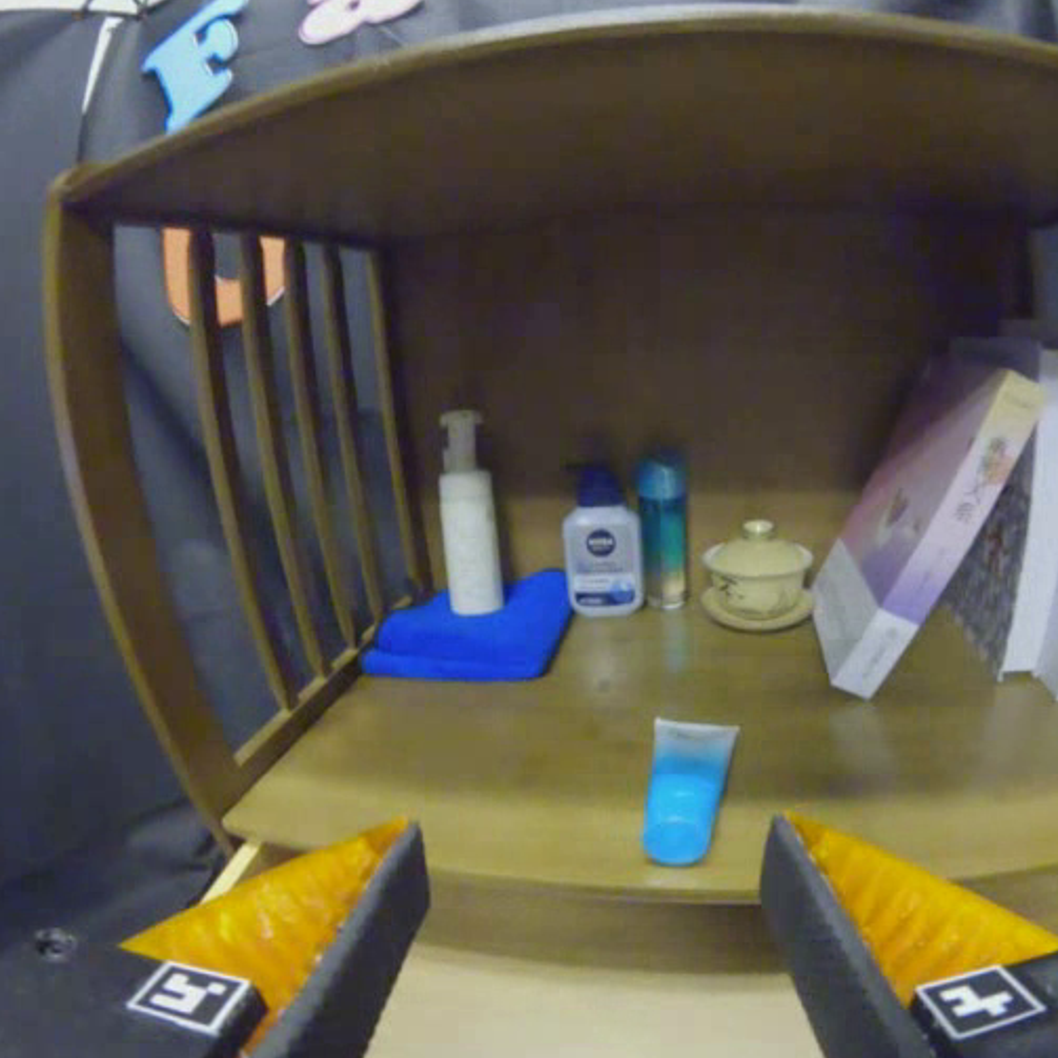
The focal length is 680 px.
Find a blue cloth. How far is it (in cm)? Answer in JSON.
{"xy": [495, 646], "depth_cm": 47.2}
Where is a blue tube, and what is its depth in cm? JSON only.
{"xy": [690, 758], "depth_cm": 32.7}
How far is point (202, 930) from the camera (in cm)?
8.1
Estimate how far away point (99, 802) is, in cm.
85.2
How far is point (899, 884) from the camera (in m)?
0.106
